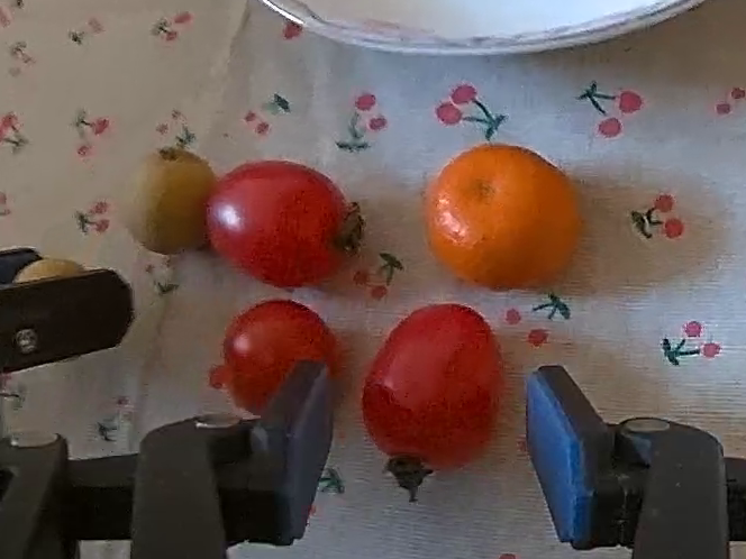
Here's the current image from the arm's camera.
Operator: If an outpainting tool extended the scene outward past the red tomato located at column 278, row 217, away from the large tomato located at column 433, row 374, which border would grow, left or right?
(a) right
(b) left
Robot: (b) left
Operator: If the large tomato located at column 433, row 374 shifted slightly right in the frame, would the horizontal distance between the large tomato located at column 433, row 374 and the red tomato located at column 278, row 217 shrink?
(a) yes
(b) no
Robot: (b) no
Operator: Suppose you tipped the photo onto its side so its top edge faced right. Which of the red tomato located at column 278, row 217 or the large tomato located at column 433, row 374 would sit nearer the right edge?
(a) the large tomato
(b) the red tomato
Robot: (b) the red tomato
